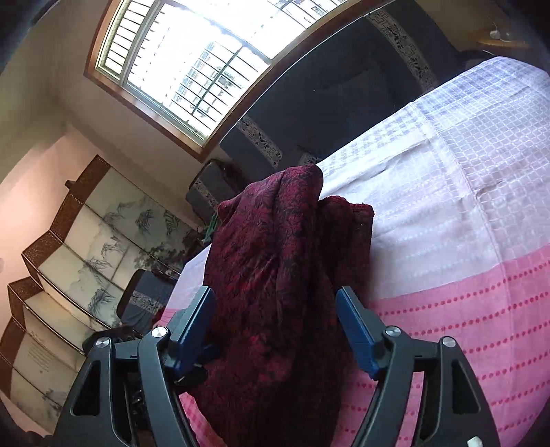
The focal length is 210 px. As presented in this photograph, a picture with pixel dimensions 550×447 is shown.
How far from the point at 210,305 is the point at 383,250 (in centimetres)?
17.4

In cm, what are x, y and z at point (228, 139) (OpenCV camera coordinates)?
(-31.3, -63.8, 131.7)

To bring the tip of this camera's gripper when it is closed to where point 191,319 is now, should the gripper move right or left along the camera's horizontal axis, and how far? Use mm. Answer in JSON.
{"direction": "left", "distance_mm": 37}

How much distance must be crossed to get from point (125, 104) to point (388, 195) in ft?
7.122

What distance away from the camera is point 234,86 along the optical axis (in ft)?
4.421

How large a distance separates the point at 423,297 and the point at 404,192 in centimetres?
13.1

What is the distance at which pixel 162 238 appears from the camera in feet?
6.577

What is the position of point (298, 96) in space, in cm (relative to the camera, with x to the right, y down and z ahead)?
(12.7, -72.7, 95.0)

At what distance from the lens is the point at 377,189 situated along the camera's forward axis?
253 mm

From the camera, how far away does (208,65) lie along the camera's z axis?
1.213 m

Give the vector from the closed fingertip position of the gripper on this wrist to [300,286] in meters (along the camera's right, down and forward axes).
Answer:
(0.018, 0.000, 0.017)

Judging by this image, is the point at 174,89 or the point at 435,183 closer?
the point at 435,183

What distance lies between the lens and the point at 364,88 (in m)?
0.727

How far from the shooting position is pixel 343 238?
18.4cm

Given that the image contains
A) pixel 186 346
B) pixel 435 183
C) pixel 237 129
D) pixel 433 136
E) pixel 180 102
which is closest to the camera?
pixel 186 346

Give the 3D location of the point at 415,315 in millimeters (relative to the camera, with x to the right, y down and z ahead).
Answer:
(112, 64, 132)

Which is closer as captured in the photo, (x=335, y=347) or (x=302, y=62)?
(x=335, y=347)

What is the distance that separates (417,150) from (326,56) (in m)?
0.919

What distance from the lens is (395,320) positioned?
14.3 centimetres

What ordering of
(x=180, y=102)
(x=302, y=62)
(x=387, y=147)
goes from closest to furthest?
(x=387, y=147)
(x=302, y=62)
(x=180, y=102)

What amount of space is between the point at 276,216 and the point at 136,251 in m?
2.169

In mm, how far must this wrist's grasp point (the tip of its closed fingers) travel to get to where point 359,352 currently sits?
68

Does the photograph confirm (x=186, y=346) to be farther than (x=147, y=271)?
No

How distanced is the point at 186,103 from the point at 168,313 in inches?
67.80

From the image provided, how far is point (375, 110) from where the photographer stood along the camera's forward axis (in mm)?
772

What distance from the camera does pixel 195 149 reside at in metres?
1.663

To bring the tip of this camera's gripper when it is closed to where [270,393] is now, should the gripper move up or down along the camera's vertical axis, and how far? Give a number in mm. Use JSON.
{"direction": "down", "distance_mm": 74}
